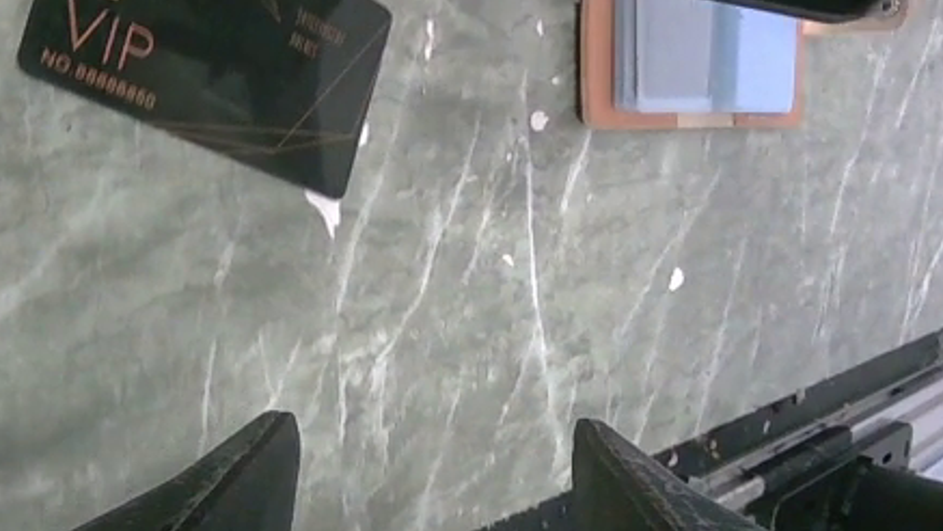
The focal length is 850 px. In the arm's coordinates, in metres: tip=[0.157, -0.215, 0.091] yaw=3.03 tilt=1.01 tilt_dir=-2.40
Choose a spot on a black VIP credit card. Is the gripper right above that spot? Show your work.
Black VIP credit card: pixel (175, 16)
Spot straight below the gripper: (207, 361)
Gap right in the picture ≈ -0.005 m
Gap up in the picture ≈ 0.080 m
Picture right, in the arm's axes = (cos(yaw), sin(yaw)) = (cos(3.03), sin(3.03)) = (-0.994, 0.111)
Picture up, in the arm's axes = (-sin(yaw), cos(yaw)) = (-0.111, -0.994)
Move = gap right · picture right + gap up · picture up = -0.005 · (-0.994, 0.111) + 0.080 · (-0.111, -0.994) = (-0.004, -0.080) m
Target = tip + move = (0.157, -0.215) + (-0.004, -0.080) = (0.153, -0.295) m
Distance to move = √((-0.004)² + (-0.080)²) = 0.080 m
Lined up (within 0.02 m)? 0.080 ≥ 0.02, so no
